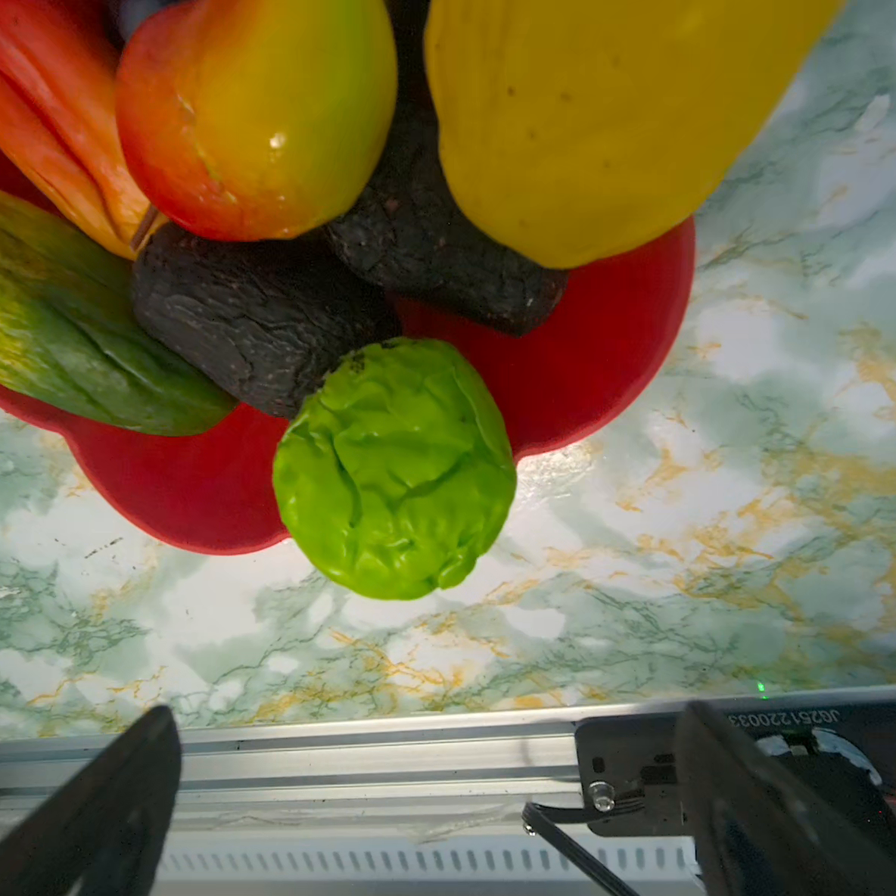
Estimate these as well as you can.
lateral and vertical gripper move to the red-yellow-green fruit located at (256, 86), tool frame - Left by 0.031 meters; up by 0.102 meters
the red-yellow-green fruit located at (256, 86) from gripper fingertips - 0.120 meters
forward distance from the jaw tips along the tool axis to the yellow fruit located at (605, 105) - 0.041 meters
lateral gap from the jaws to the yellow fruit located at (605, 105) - Right by 0.032 meters
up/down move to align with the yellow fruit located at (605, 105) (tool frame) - Up by 0.098 meters
